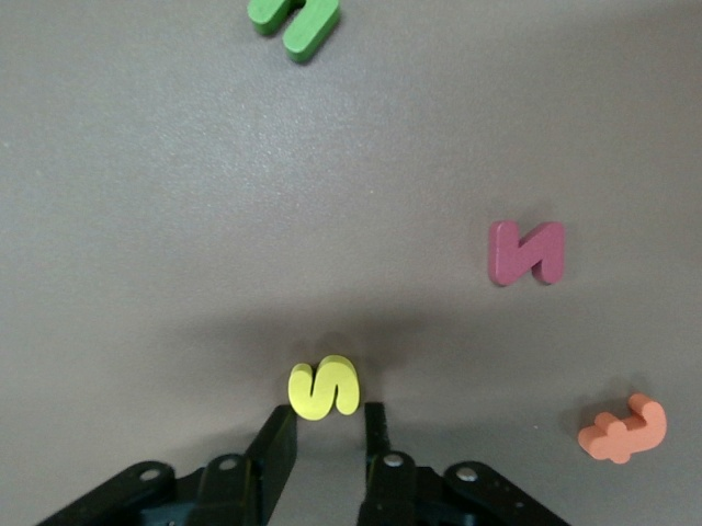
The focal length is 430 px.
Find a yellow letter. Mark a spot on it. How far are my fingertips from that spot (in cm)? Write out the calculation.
Where the fingertips would meet: pixel (327, 428), depth ≈ 16.4 cm
Yellow letter: pixel (310, 395), depth ≈ 14.8 cm
Forward = object depth − fingertip depth = 14.8 − 16.4 = -1.6 cm
Right of the fingertips ≈ -0.5 cm
Down from the fingertips ≈ -1.8 cm
Total distance = √(forward² + right² + down²) = √((-1.6)² + (-0.5)² + (-1.8)²) = 2.5 cm
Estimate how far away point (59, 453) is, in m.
0.15
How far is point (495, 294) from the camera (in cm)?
15.7
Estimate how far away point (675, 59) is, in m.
0.15
